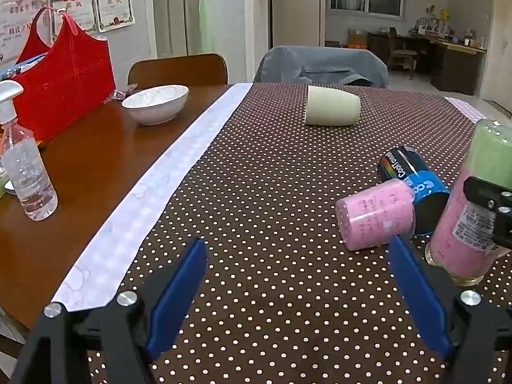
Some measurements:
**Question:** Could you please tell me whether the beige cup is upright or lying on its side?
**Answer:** Lying on its side

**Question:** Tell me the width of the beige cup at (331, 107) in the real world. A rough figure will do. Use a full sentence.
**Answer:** The real-world width of the beige cup at (331, 107) is close to 7 cm.

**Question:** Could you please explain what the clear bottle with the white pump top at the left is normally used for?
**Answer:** It is normally used for dispensing a liquid, such as soap or sanitizer, by pressing the pump.

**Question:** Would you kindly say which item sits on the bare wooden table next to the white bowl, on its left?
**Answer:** A red bag

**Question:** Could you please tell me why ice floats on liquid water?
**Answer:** Ice floats because it is less dense than liquid water.

